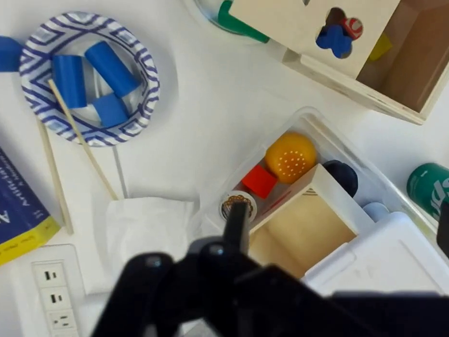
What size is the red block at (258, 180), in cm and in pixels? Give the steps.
Actual size ≈ 3.7 cm
Endpoints: (248, 172), (271, 190)
Apparent size = √((271 - 248)² + (190 - 172)²) = 29 px
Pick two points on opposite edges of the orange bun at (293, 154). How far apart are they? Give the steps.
Actual size ≈ 6.7 cm
Endpoints: (272, 173), (310, 140)
Apparent size = √((310 - 272)² + (173 - 140)²) = 50 px
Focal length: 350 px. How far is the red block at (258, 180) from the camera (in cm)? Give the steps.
Distance = focal length · actual size / apparent size = 350 · 3.7 / 29 = 44.7 cm
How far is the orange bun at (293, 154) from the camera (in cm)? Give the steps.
Distance = focal length · actual size / apparent size = 350 · 6.7 / 50 = 46.9 cm
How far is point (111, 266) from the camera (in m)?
0.503
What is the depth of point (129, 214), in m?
0.465
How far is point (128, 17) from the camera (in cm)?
42.0
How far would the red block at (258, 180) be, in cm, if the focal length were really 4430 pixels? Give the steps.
Distance = focal length · actual size / apparent size = 4430 · 3.7 / 29 = 565.2 cm
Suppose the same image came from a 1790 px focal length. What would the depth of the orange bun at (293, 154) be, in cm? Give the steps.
Distance = focal length · actual size / apparent size = 1790 · 6.7 / 50 = 239.9 cm
